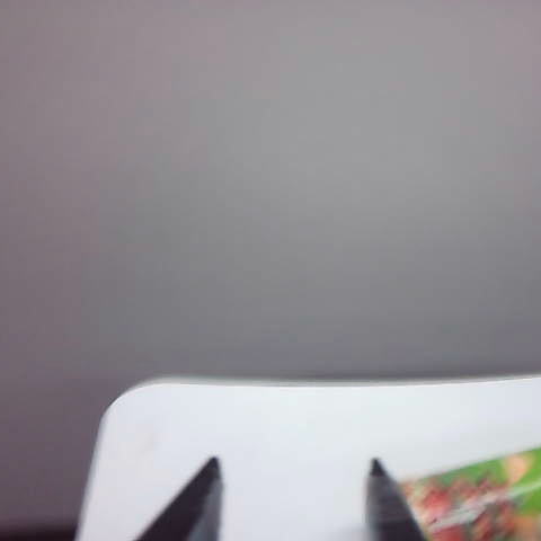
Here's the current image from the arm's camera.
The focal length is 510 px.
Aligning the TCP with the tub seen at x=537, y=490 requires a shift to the right.
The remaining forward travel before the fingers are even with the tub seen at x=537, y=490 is 7 in.
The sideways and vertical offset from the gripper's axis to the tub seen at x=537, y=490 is 5 in to the right and 8 in down.
